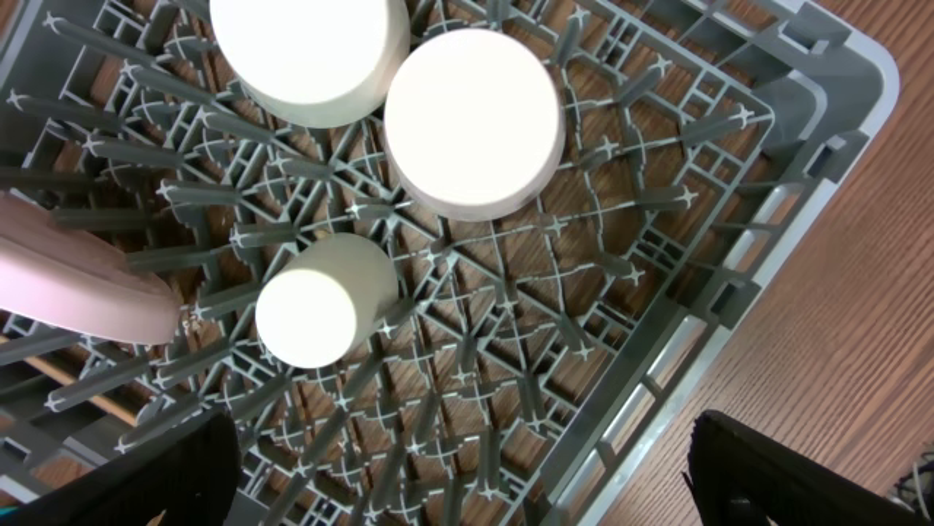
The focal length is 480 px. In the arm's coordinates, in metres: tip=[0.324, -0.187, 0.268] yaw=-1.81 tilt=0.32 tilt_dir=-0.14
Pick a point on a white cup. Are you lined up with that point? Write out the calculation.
White cup: pixel (329, 294)
Going straight down, the gripper lands at: (476, 270)
Error right in the picture ≈ -0.079 m
Error up in the picture ≈ -0.002 m
Picture right, in the arm's axes = (cos(yaw), sin(yaw)) = (cos(-1.81), sin(-1.81)) = (-0.237, -0.972)
Picture up, in the arm's axes = (-sin(yaw), cos(yaw)) = (0.972, -0.237)
Move = error right × picture right + error up × picture up = -0.079 × (-0.237, -0.972) + (-0.002) × (0.972, -0.237) = (0.017, 0.077) m
Target = tip + move = (0.324, -0.187) + (0.017, 0.077) = (0.341, -0.110) m
Length of the move = √(0.017² + 0.077²) = 0.079 m
Lined up (within 0.02 m)? 0.079 ≥ 0.02, so no
